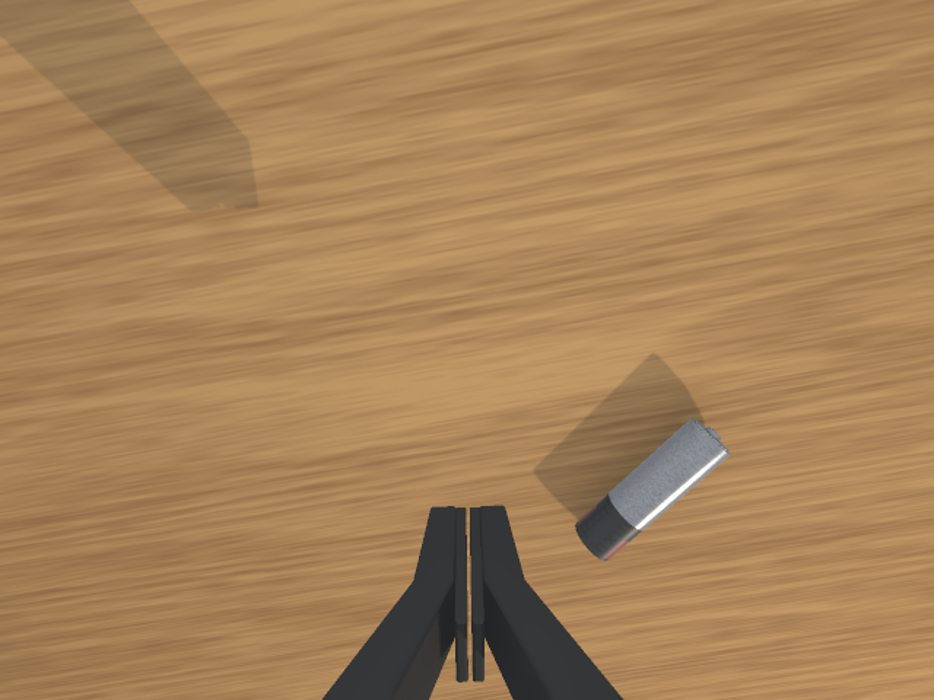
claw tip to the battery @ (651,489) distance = 0.06 m
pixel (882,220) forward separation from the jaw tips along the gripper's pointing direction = 0.05 m
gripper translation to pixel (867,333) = right by 0.11 m, up by 0.03 m and forward by 0.05 m
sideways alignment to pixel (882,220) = right by 0.11 m
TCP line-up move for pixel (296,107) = left by 0.04 m and up by 0.09 m
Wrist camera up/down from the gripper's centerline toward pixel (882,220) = up
